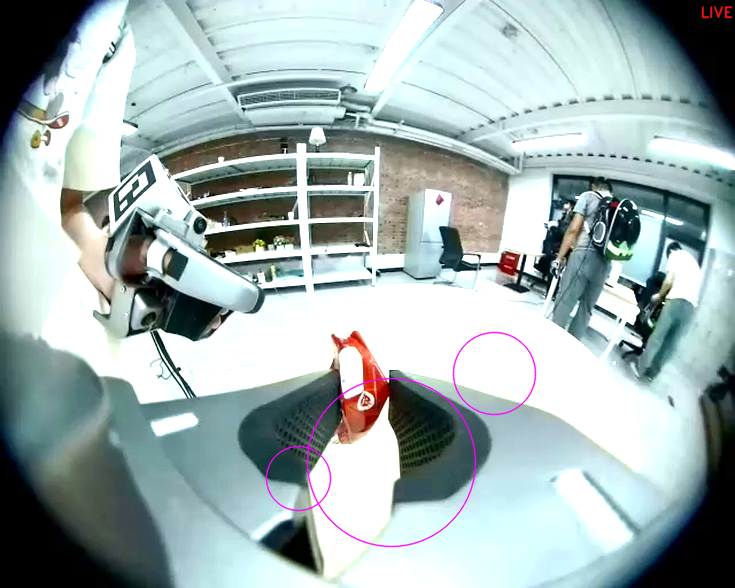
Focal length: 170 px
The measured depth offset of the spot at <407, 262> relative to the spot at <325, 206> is 2 feet.
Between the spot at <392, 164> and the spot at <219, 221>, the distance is 10 feet.
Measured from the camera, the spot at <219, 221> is 7 feet away.
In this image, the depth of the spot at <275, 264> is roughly 9 feet.
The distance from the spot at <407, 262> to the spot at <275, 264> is 8 feet.
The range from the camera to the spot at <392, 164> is 9 feet.
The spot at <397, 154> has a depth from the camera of 9 feet.
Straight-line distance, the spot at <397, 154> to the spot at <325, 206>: 5 feet.
